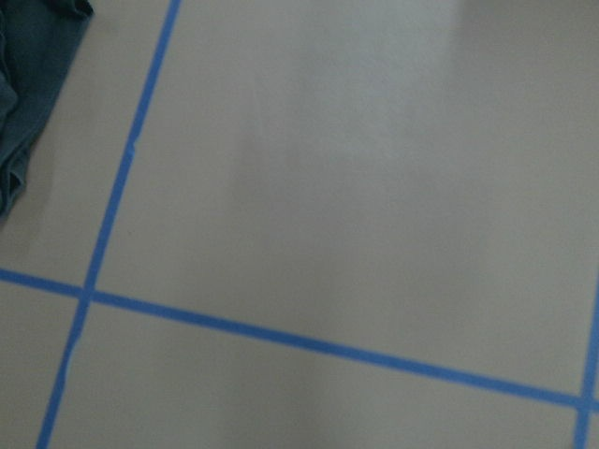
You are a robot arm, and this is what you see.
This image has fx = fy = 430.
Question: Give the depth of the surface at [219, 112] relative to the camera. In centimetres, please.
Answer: 37.0 cm

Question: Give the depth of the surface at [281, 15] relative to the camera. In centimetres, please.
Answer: 38.0 cm

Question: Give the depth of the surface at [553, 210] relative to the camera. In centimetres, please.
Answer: 34.2 cm

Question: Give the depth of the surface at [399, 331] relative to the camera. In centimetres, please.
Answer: 33.5 cm

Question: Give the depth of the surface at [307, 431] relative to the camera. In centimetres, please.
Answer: 32.6 cm

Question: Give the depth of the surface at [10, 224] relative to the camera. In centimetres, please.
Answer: 36.6 cm

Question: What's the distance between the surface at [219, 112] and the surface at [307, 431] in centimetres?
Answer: 26.6 cm

